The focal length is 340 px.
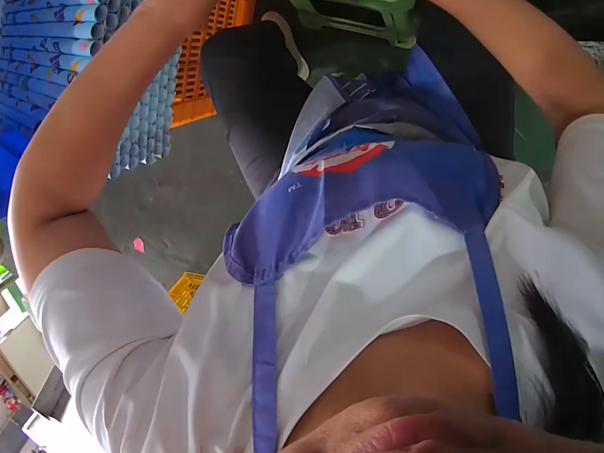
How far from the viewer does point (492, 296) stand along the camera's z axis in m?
0.176

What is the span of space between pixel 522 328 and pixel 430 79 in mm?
416

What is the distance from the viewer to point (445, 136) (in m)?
0.390

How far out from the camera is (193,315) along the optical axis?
0.706 feet

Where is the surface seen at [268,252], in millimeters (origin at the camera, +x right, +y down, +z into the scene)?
(-24, 19, 244)

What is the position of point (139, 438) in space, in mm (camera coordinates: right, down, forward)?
(-95, 129, 156)

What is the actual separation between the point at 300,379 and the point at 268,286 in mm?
70

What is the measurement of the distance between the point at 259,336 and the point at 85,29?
1.715 ft

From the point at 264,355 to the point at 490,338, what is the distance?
0.132m

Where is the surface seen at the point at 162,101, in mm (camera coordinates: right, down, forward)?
(-292, -257, 630)

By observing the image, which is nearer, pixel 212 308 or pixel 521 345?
pixel 521 345

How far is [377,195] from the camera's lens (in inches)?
8.13

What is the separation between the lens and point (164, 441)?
155 mm

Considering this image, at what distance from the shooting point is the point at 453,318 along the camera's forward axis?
0.598 ft

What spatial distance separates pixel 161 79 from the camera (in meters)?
0.597

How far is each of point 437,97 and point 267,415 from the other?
1.503 ft

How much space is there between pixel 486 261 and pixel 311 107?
16.57 inches

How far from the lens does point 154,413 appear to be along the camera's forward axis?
164 mm

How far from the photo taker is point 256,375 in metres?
0.186
